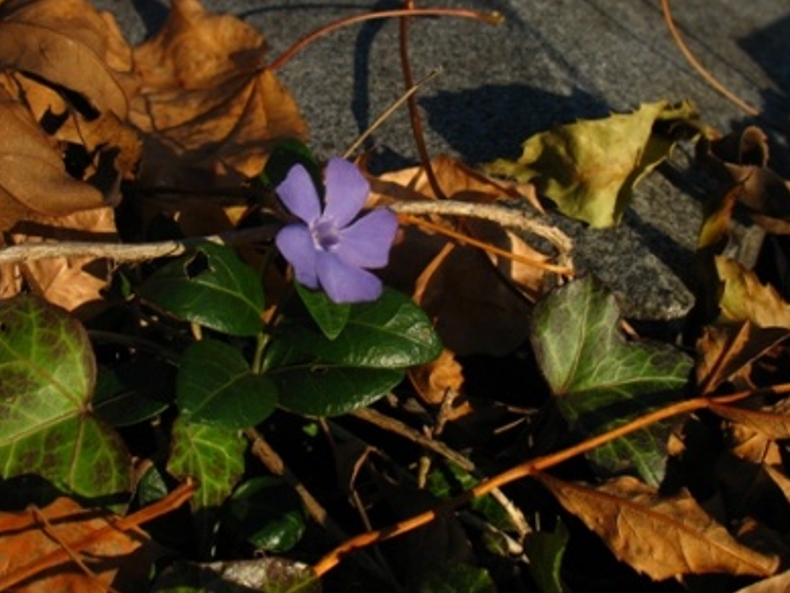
**how far is it the dry stick seen at 229,237 to the glossy green leaf seen at 21,408
Answer in inches.**
2.6

**How far off is the dry stick seen at 229,237 from whoever took this picture? Answer in inches.**
17.7

**distance camera the dry brown leaf seen at 658,530
Answer in inches.**
17.4

**Camera distance of the thin twig seen at 691,56? Answer in inches.**
24.0

**What's the depth of the leaf stem seen at 379,17 in this frame? Answer in inches.**
23.2

**How far back from the lens is the glossy green leaf seen at 21,408? Answer in inches.**
16.7

**What depth does the camera see the spot at 45,170 at? Answer in inches.**
18.2

**Could you tell me how far apart the dry brown leaf seen at 658,530 and the leaf stem seen at 379,17 really are? Answer in inches.**
8.4

